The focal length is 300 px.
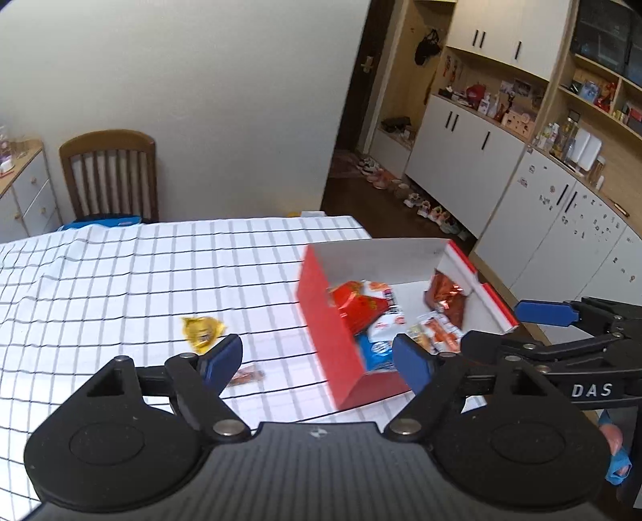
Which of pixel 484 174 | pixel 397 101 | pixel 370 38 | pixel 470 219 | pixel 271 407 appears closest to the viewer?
pixel 271 407

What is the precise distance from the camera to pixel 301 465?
48mm

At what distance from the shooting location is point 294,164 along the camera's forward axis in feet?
4.06

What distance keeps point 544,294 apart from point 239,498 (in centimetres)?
191.7

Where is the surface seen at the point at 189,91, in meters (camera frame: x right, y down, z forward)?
(-0.453, -0.625, 0.857)

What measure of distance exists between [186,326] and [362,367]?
0.23 m

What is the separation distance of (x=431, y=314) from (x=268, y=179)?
3.242 feet

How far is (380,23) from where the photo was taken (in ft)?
6.81

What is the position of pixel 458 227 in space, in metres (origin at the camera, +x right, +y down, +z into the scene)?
(1.076, -0.307, 2.113)

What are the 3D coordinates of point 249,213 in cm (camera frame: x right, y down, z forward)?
(-30.9, -24.7, 132.2)

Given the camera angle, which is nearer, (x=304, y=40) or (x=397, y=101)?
(x=304, y=40)

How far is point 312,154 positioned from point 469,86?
1.77m

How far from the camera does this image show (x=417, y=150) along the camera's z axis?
226.0 cm

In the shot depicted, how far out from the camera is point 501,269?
169.2 centimetres

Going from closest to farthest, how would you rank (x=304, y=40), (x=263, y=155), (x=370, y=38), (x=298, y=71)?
(x=304, y=40) → (x=298, y=71) → (x=263, y=155) → (x=370, y=38)

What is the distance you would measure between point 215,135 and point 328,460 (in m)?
1.17

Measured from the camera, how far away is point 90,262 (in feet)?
1.36

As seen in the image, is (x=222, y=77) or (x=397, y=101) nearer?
(x=222, y=77)

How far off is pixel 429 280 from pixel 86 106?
120.4cm

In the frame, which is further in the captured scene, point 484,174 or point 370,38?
point 370,38

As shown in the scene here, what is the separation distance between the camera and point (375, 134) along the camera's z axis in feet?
9.00

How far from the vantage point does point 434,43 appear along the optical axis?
2.06m

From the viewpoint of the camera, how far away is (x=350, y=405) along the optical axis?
336 mm
